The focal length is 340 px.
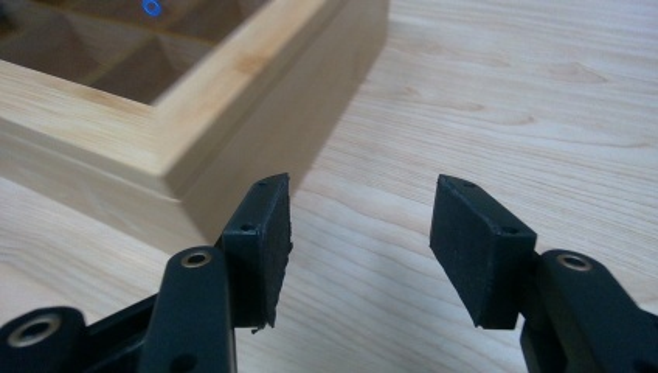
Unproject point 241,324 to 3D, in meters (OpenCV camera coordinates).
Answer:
(-0.019, 0.030, 0.074)

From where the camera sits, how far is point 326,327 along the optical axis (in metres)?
0.153

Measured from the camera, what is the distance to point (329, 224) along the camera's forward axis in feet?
0.607

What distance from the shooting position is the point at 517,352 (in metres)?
0.144

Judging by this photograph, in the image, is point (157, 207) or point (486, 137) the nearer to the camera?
point (157, 207)

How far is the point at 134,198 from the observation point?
0.128 m

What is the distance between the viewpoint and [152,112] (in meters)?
0.118

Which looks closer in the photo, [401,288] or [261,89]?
[261,89]

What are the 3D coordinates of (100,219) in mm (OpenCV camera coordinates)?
(-126, 19, 185)

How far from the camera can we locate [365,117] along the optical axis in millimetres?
234

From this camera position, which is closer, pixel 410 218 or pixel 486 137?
pixel 410 218

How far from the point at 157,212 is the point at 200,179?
0.086ft

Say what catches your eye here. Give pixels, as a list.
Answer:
- box (177, 86)

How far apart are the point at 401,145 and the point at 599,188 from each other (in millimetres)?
115

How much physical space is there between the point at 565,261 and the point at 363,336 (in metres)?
0.104

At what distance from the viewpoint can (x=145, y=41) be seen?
0.169m

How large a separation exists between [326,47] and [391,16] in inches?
6.67

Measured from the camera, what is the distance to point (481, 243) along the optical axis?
0.244 feet
